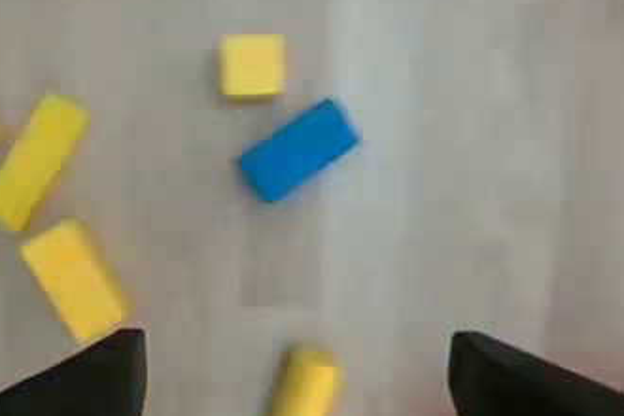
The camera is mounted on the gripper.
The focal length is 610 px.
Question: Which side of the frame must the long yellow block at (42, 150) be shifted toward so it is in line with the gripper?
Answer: Right

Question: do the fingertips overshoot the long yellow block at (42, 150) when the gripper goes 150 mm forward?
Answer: No

